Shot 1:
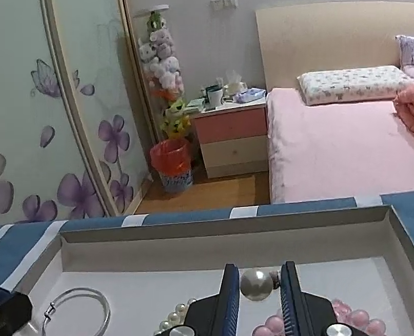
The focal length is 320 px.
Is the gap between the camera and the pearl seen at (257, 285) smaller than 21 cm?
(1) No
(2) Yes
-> 2
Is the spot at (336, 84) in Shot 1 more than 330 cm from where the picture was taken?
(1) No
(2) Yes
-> 1
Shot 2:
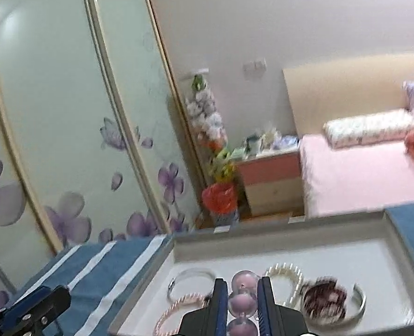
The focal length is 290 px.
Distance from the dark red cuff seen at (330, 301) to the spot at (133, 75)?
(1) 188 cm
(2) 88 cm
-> 1
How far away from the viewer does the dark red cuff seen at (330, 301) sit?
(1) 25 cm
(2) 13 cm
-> 1
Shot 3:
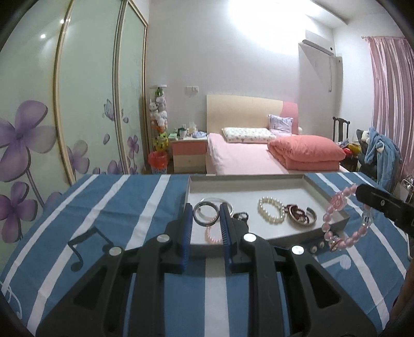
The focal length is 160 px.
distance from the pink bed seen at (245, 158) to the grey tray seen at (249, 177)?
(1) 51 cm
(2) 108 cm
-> 2
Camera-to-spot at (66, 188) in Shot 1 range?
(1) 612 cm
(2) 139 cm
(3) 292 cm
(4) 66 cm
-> 2
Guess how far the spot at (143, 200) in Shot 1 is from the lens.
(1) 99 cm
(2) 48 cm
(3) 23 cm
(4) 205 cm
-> 4
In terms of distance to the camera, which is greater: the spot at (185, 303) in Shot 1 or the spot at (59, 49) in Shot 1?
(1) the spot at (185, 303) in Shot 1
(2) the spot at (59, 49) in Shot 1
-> 2
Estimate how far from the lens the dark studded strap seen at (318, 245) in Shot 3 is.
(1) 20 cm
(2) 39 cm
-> 1
